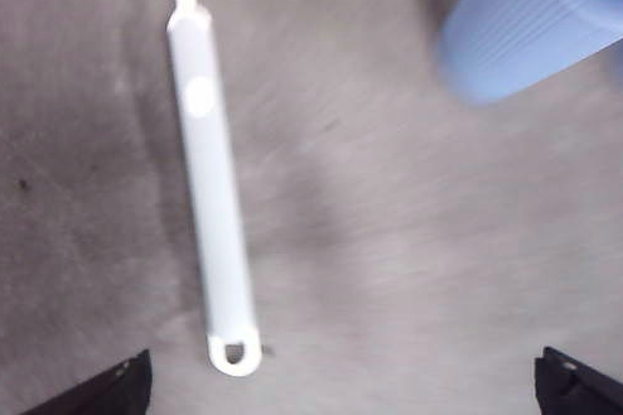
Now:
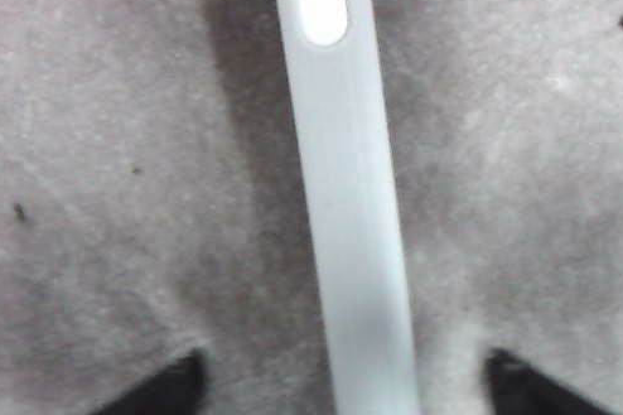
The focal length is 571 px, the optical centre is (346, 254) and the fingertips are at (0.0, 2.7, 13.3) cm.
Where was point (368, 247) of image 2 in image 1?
[222, 205]
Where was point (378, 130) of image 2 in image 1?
[225, 154]
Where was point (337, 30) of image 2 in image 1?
[206, 109]
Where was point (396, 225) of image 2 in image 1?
[233, 197]
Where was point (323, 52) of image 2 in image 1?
[199, 117]
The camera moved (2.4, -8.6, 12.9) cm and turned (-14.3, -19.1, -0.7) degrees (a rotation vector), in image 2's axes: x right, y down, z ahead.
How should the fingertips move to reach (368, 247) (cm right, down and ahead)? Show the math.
Same point in image 1: (222, 205)
Lens distortion: small
Without the rotation = (222, 205) rotated by (14.3, 19.1, 0.7) degrees = (416, 55)
Disparity in y = 55 − 247 = -192 px
Pixels from centre = 55 − 254 = -199 px
Depth = (focal length × move down − pixels from centre × move ahead) ÷ disparity = (571 × (-8.6) − (-199) × 12.9) ÷ (-192) = (-4910.6 − (-2567.1)) ÷ (-192) = -2343.5 ÷ (-192) = 12.2 cm
Right of the camera = (x − centre x) × depth ÷ focal length = (368 − 346) × 12.2 ÷ 571 = 0.5 cm
Down from the camera = (y − centre y) × depth ÷ focal length = (247 − 254) × 12.2 ÷ 571 = -0.1 cm
From the fingertips = (right, down, depth) − fingertips = (0.5, -0.1, 12.2) − (0.0, 2.7, 13.3) = (0.5, -2.8, -1.1) cm
Between the fingers? no
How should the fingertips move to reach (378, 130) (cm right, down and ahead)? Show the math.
Same point in image 1: (225, 154)
Lens distortion: small
Without the rotation = (225, 154) rotated by (14.3, 19.1, 0.7) degrees = (419, -2)
Disparity in y = -2 − 130 = -132 px
Pixels from centre = -2 − 254 = -256 px
Depth = (focal length × move down − pixels from centre × move ahead) ÷ disparity = (571 × (-8.6) − (-256) × 12.9) ÷ (-132) = (-4910.6 − (-3302.4)) ÷ (-132) = -1608.2 ÷ (-132) = 12.2 cm
Right of the camera = (x − centre x) × depth ÷ focal length = (378 − 346) × 12.2 ÷ 571 = 0.7 cm
Down from the camera = (y − centre y) × depth ÷ focal length = (130 − 254) × 12.2 ÷ 571 = -2.6 cm
From the fingertips = (right, down, depth) − fingertips = (0.7, -2.6, 12.2) − (0.0, 2.7, 13.3) = (0.7, -5.3, -1.1) cm
Between the fingers? no
